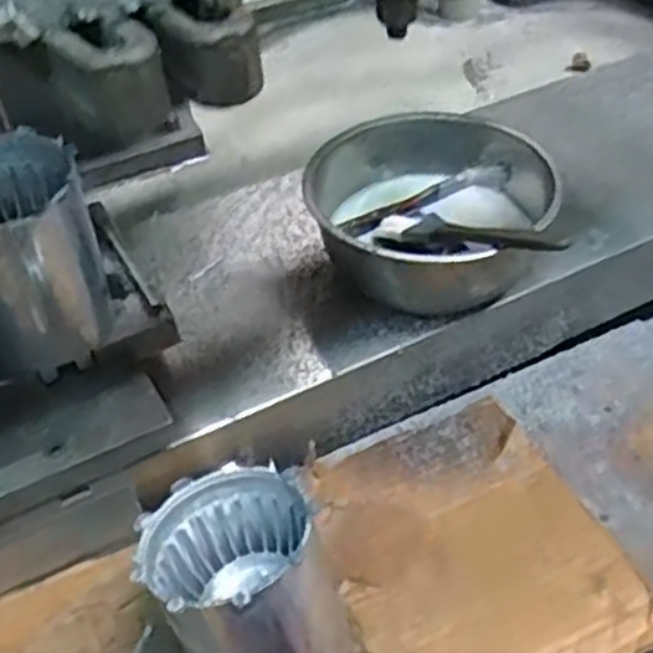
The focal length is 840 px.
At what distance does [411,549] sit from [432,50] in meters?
0.80

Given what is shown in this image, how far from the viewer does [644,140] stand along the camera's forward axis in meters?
0.83

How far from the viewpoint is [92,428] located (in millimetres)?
519

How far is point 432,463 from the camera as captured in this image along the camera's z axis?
1.949 ft

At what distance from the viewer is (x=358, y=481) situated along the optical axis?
1.924 feet

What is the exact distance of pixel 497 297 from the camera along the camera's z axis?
632mm

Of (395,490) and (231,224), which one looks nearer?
(395,490)

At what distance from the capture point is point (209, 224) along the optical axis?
2.410ft

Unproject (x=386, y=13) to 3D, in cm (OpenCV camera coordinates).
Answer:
(2.7, -13.9, 37.4)

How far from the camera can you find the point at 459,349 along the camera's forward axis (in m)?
0.65

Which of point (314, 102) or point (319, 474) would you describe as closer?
point (319, 474)

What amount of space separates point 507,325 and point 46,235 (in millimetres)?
356

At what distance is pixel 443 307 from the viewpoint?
615 millimetres

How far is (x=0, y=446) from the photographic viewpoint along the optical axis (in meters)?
0.52

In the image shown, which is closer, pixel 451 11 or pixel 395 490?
pixel 395 490

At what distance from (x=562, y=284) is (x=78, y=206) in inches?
14.91

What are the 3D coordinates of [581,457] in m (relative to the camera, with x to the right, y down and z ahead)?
(0.182, 0.093, 0.591)

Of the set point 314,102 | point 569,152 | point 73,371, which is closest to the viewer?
point 73,371

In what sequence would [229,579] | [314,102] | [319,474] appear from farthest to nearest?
[314,102] > [319,474] > [229,579]

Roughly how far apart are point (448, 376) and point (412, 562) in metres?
0.17

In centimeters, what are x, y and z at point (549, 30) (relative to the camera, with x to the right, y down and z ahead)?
(32.9, -43.6, 124.2)

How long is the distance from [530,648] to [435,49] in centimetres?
86.8

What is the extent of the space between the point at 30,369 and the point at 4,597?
5.93 inches
